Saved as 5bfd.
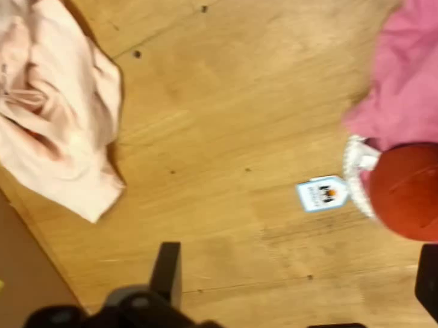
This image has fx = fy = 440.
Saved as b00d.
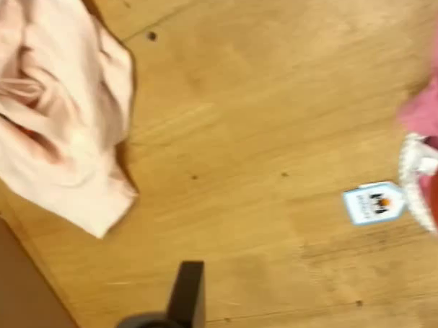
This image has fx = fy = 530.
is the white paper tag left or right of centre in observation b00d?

Right.

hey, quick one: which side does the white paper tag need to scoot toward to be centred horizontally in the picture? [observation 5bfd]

Left.

